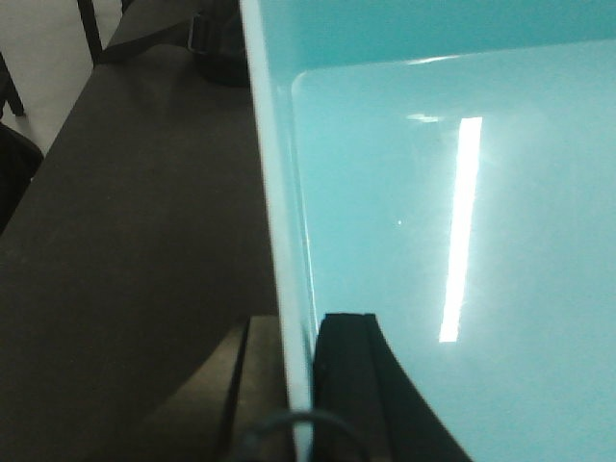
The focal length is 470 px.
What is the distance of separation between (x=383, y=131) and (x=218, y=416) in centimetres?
15.7

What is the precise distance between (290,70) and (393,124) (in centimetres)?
5.1

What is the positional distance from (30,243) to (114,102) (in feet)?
0.806

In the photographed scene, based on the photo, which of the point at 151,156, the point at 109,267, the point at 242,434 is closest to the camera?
the point at 242,434

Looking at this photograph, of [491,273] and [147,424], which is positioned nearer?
[147,424]

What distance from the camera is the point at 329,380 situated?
80 mm

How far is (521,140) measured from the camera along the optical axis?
0.204m

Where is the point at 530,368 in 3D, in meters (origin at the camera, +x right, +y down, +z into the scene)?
(0.082, 0.055, 0.167)

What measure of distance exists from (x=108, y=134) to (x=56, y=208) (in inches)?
5.64

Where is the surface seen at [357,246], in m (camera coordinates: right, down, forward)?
(0.024, 0.014, 0.185)

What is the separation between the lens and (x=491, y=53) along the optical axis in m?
0.216

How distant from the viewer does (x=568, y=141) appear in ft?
0.671

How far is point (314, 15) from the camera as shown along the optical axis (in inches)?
7.34

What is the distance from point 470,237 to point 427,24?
9.1 cm

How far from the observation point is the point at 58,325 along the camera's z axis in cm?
46.9

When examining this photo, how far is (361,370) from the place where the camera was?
8.1 cm

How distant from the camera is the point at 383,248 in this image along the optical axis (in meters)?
0.186

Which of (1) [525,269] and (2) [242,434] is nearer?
(2) [242,434]

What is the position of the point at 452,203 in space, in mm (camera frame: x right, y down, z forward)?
(64, -3, 194)

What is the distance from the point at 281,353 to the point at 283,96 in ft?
0.403

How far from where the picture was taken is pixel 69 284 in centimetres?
48.5

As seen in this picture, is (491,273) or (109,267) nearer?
(491,273)

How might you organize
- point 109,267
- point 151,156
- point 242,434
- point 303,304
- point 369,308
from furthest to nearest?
1. point 151,156
2. point 109,267
3. point 369,308
4. point 303,304
5. point 242,434
